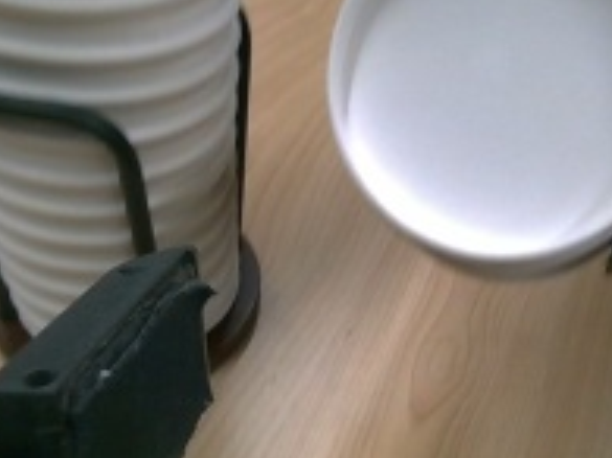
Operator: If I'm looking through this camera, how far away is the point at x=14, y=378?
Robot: approximately 6.8 centimetres
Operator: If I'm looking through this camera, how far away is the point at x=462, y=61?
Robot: approximately 16.8 centimetres
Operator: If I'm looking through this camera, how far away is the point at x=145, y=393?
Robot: approximately 8.1 centimetres
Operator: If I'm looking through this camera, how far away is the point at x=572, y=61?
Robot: approximately 15.9 centimetres
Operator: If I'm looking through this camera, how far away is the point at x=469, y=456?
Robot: approximately 25.3 centimetres
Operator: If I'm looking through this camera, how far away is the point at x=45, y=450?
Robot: approximately 6.7 centimetres
